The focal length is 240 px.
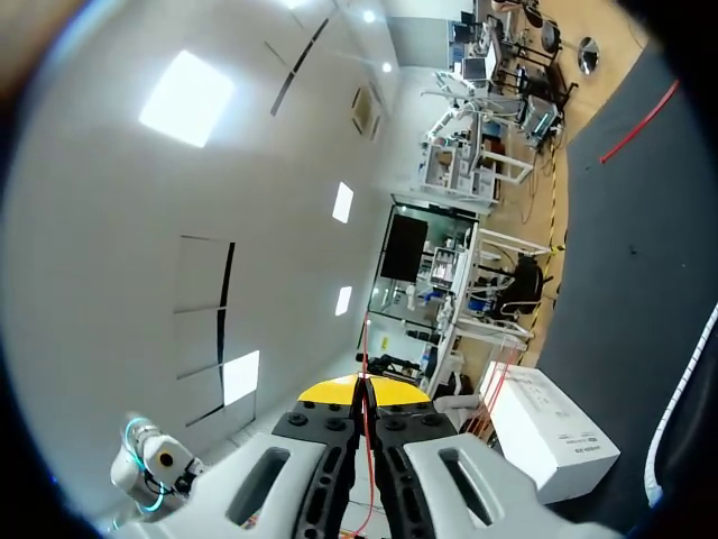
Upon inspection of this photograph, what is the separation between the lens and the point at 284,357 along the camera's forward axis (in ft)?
10.425

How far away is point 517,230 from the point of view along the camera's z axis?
8.295 feet

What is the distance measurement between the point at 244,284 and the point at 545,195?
3.114 meters

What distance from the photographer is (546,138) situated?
1.604 metres

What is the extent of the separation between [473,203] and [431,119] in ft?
6.776

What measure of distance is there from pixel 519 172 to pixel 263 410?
5045 mm

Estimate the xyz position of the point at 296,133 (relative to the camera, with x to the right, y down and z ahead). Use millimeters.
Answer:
(-739, -1531, 2162)

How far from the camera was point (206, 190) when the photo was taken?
1.414m

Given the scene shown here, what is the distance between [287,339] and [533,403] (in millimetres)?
3348

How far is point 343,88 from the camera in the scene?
2607 millimetres

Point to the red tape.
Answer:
(364,349)

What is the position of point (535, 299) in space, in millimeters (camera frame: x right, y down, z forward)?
(984, 142, 1101)

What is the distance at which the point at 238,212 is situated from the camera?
180.7 centimetres

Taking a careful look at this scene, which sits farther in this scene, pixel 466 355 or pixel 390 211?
pixel 390 211

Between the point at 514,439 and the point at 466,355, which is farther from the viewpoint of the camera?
the point at 466,355

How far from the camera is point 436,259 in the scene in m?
2.082

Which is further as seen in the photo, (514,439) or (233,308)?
(233,308)

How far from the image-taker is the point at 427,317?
577.8cm
